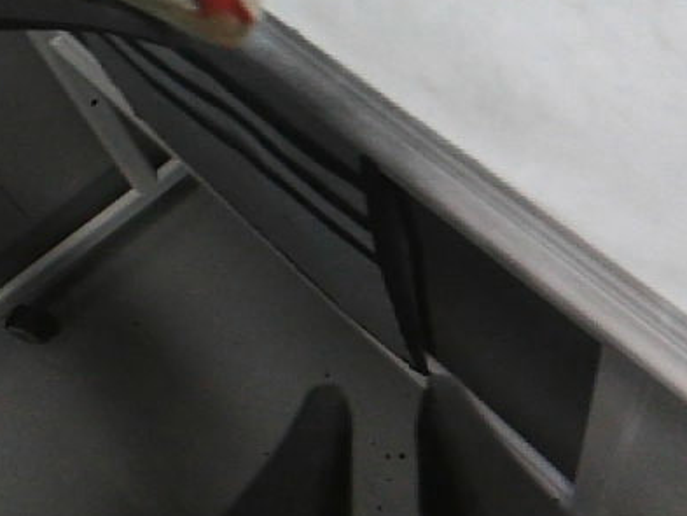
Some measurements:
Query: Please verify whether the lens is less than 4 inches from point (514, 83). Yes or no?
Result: No
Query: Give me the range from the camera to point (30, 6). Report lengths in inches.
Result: Maybe 7.3 inches.
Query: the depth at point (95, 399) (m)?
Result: About 1.304 meters from the camera.
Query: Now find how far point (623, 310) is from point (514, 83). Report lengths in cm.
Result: Roughly 7.3 centimeters in a straight line.
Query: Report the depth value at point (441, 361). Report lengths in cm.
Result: Looks like 63.5 centimeters.
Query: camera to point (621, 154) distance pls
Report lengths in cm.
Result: 23.0 centimeters, roughly.
